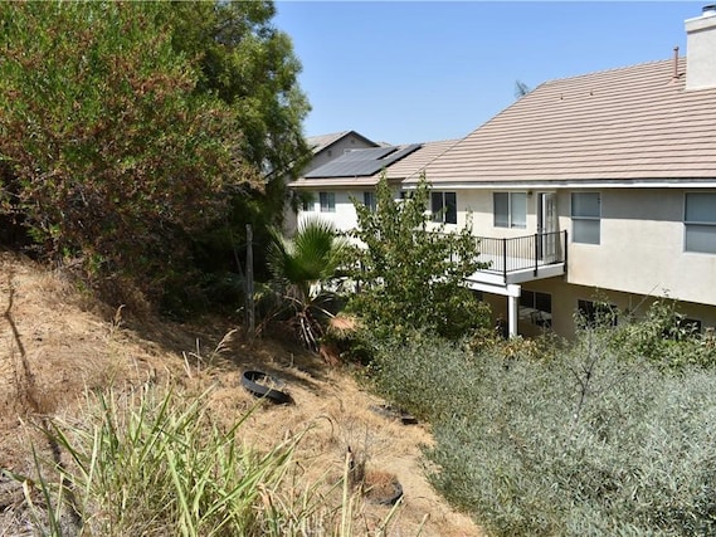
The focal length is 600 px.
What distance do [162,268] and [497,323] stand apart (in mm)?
10333

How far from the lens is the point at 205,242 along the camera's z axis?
570 inches

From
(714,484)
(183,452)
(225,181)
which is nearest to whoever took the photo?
(183,452)

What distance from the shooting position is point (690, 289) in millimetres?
12970

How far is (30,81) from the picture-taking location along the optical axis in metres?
8.57

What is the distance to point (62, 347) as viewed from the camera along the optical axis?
812 centimetres

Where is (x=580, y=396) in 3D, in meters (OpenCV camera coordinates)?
(2.59, 1.49, 6.90)

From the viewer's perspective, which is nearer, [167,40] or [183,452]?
[183,452]

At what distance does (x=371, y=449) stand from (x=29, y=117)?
22.2 ft

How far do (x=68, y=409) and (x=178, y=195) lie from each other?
4457 millimetres

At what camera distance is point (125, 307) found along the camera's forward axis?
10.5m

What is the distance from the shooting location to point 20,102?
8345 mm

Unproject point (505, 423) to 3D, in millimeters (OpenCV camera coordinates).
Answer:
(1788, 1879, 7214)

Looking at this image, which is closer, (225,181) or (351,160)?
(225,181)

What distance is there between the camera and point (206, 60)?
1425 centimetres

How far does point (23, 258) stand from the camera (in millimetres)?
10774

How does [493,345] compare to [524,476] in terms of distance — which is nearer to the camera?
[524,476]

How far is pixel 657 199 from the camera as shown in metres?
13.5

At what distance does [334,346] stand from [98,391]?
33.5ft

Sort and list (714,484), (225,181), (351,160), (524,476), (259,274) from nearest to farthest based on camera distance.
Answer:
(714,484) → (524,476) → (225,181) → (259,274) → (351,160)

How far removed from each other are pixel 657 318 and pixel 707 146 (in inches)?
157

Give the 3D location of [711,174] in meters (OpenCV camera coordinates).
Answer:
(7.24, -1.93, 12.12)

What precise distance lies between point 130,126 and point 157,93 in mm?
661
